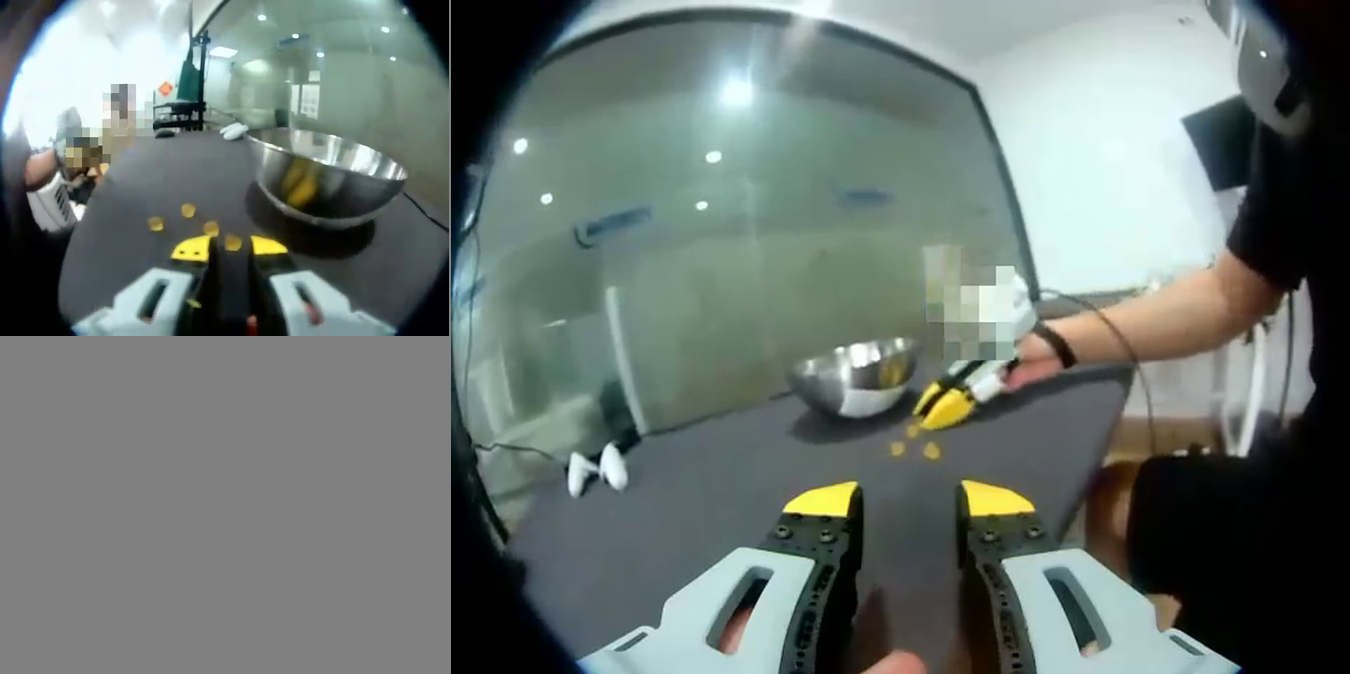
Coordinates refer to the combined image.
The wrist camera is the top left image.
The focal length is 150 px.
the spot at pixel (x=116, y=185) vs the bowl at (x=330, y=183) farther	spot at pixel (x=116, y=185)
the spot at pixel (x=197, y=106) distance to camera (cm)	89
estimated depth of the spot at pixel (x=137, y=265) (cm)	9
